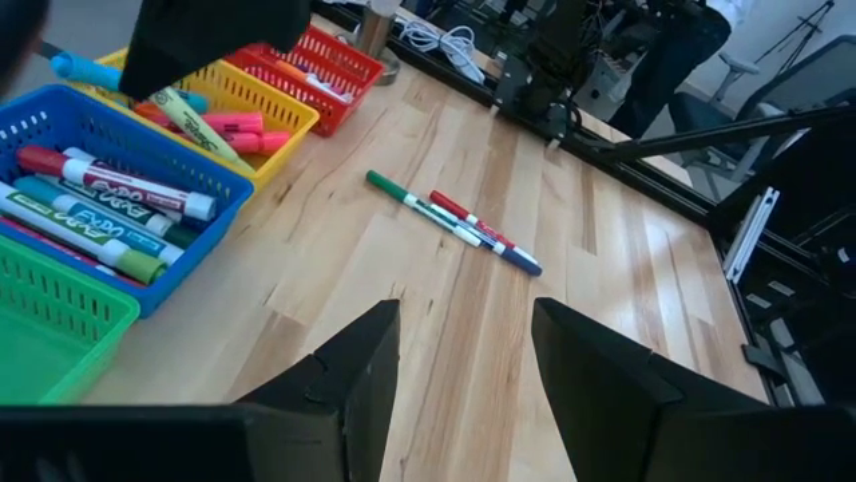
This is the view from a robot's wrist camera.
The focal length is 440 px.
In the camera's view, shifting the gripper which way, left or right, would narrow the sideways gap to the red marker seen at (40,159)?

Left.

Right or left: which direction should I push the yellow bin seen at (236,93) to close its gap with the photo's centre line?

Right.

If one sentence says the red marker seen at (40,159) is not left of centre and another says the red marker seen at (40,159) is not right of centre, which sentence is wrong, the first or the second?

The first.

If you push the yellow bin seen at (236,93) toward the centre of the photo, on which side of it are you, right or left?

Left.

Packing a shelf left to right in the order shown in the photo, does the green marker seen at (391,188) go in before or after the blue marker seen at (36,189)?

After.

